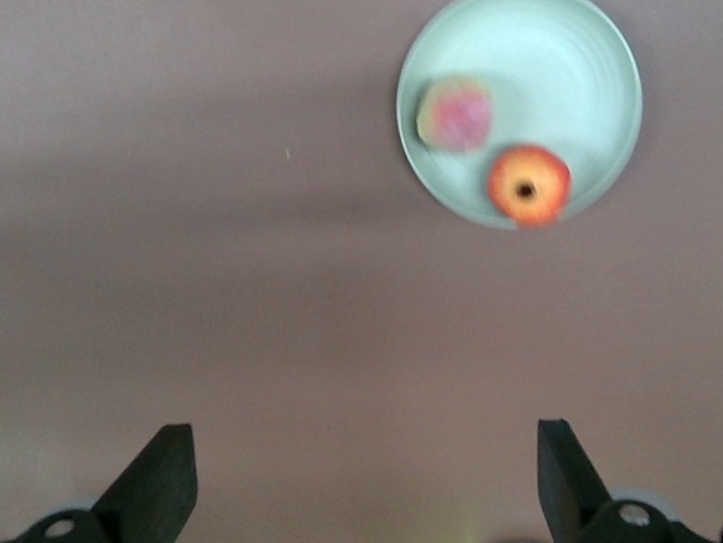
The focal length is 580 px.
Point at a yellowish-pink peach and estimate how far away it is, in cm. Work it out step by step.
Pixel: (456, 115)
Opposite edges: (417, 115), (492, 115)
Span in the image = 492 − 417 = 75 px
Actual span ≈ 7.1 cm
Distance from the camera = focal length × actual span ÷ span in the image = 580 × 7.1 ÷ 75 = 54.9 cm
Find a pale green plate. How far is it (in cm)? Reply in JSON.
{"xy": [567, 51], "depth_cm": 54.5}
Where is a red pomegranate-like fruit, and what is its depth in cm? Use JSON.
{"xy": [528, 184], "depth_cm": 55.2}
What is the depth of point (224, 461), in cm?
75.2
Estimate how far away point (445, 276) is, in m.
0.635
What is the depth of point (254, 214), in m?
0.638
